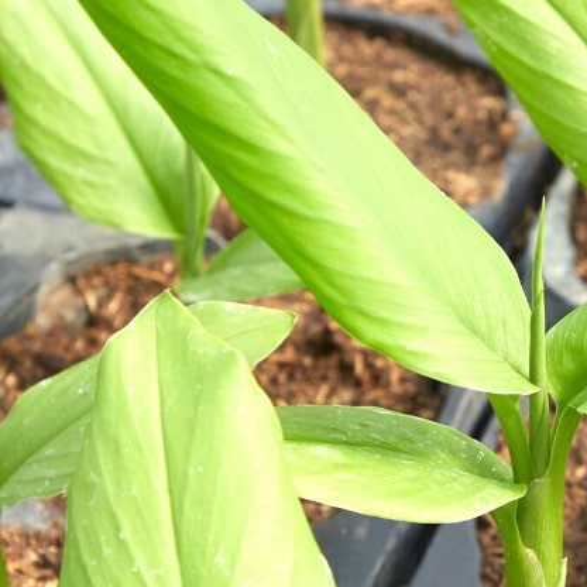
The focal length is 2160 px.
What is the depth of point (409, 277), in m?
0.378
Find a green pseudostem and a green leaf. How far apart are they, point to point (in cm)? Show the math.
Green pseudostem: pixel (536, 583), depth: about 41.5 cm
Green leaf: pixel (392, 466), depth: about 38.0 cm
Offset in the image plane: about 3.4 cm
Depth offset = 41.5 - 38.0 = 3.5 cm
Total distance = sqrt(offset in the image plane^2 + depth offset^2) = sqrt(3.4^2 + 3.5^2) = 4.9 cm
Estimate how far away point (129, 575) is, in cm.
35.0
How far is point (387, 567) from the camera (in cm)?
54.7
